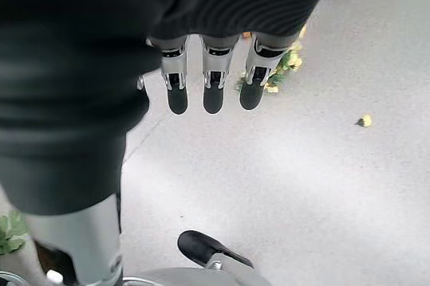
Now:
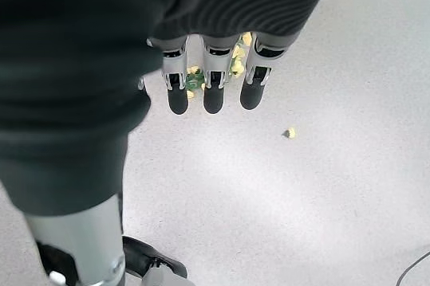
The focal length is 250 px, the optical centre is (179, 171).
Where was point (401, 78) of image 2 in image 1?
out of view
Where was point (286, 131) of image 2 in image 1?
[360, 119]
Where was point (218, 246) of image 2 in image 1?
[287, 244]
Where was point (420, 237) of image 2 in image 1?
out of view
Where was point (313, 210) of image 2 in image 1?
[402, 206]
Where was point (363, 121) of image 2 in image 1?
out of view
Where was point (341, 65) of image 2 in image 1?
[425, 40]
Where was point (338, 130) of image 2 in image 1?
[428, 112]
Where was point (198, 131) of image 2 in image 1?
[258, 129]
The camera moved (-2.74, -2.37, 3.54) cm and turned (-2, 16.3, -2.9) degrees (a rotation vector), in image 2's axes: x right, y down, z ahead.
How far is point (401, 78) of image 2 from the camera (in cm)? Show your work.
Same point in image 1: out of view, so can't triangulate
Estimated depth ≈ 72.8 cm
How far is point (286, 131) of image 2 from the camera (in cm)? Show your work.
Same point in image 1: (360, 119)
Lens distortion: small
Corrected for the turn = (360, 119) rotated by (2, -16.3, 2.9) degrees = (271, 124)
Disparity in x = 271 - 286 = -15 px
Pixels from centre = 271 - 179 = 92 px
Depth = (focal length × move right - pixels from centre × move ahead) / disparity = (250 × (-2.74) - 92 × 3.54) / (-15) = (-685 - 325.68) / (-15) = -1010.68 / (-15) = 67.4 cm
